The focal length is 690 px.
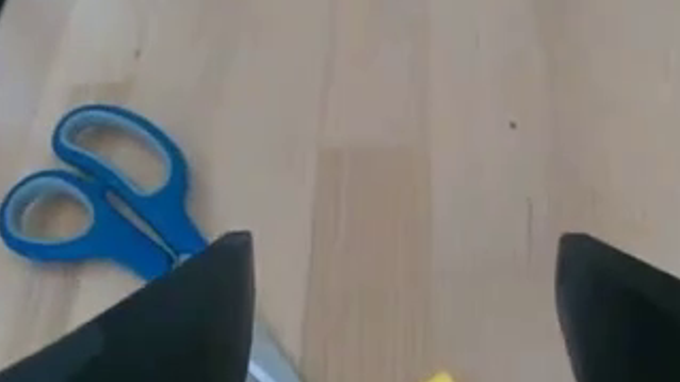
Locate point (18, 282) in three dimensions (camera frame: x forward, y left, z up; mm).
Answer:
(283, 129, -37)

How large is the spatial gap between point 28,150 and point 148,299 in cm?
26.5

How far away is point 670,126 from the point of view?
258 mm

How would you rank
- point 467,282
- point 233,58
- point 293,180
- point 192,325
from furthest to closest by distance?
point 233,58 > point 293,180 > point 467,282 > point 192,325

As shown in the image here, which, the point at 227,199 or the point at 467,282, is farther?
the point at 227,199

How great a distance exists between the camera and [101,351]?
0.070 metres

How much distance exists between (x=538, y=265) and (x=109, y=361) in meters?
0.199

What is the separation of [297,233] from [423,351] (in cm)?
6.6

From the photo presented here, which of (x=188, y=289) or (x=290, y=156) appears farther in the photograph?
(x=290, y=156)

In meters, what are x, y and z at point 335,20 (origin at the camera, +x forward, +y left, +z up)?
(0.316, 0.002, 0.078)

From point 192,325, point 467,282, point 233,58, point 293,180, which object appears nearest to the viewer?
point 192,325

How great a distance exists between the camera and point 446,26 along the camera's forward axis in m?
0.302

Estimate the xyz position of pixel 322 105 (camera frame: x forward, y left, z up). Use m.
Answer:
(0.295, 0.007, 0.036)

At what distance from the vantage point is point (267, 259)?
26.6cm

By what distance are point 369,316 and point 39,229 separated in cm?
14.5

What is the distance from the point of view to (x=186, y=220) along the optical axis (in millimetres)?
273

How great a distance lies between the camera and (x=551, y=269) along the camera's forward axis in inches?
9.54

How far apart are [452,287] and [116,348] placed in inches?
7.40

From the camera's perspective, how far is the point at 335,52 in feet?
1.008

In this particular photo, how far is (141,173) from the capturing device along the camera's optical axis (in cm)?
29.6

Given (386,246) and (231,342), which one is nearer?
(231,342)

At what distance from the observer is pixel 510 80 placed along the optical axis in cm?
28.2

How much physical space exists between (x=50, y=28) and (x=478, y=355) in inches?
10.46
